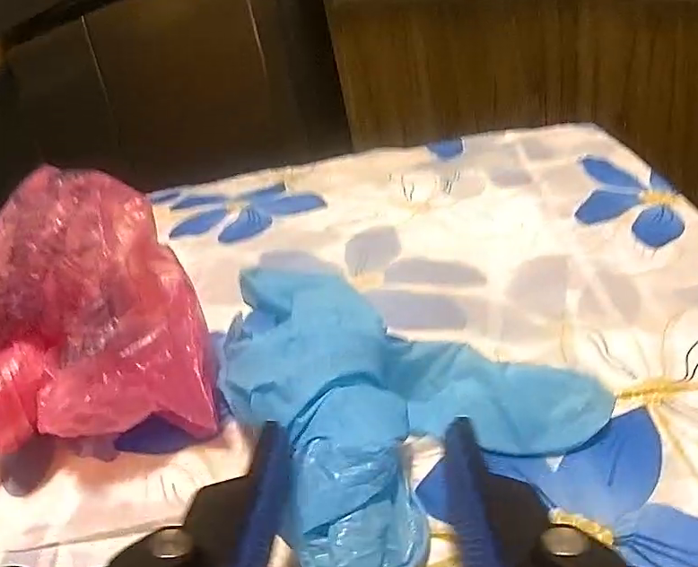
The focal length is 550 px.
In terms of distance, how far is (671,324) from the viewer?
0.19 m

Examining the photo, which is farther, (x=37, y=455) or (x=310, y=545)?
(x=37, y=455)

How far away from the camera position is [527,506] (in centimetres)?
8.8

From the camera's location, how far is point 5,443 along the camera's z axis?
15.5 cm

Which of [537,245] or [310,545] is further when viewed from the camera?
[537,245]

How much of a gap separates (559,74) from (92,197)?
67.3 cm

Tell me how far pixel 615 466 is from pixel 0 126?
136.5 centimetres

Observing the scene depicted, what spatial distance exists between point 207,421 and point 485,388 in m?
0.08

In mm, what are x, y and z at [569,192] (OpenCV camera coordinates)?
(126, -53, 300)

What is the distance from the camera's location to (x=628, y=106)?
64.7 centimetres

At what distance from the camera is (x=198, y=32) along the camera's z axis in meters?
0.73

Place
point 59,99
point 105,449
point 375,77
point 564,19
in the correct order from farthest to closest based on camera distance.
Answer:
point 59,99
point 375,77
point 564,19
point 105,449

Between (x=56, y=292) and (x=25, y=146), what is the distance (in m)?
1.25

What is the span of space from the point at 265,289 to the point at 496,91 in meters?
0.66

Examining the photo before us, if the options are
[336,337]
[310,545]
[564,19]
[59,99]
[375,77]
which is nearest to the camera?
[310,545]

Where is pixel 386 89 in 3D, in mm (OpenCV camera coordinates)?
(55, -297, 811)

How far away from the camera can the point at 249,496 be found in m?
0.09

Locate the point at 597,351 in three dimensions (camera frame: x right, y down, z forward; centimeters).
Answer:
(9.1, 2.4, 18.8)

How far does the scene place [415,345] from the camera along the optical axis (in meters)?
0.16

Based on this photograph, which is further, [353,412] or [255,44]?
[255,44]

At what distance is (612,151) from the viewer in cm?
33.4

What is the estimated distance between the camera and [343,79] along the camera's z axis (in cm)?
83.4

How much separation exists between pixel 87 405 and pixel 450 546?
111 millimetres
